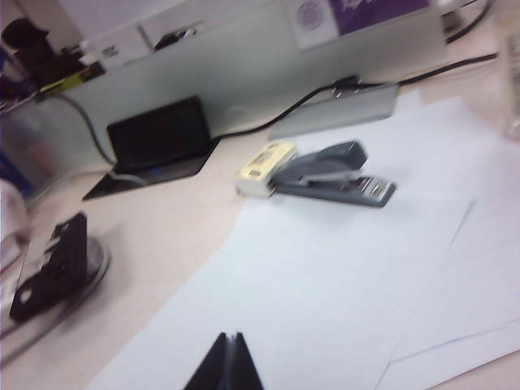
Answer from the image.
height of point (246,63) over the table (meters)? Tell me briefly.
Its height is 0.09 meters.
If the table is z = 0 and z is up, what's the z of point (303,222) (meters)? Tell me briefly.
Its height is 0.00 meters.
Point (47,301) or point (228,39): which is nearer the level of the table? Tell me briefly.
It's point (47,301).
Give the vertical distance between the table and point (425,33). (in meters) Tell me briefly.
It's 0.05 meters up.
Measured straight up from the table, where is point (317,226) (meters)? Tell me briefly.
It's 0.00 meters up.
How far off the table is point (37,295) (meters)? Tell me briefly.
Its height is 0.05 meters.
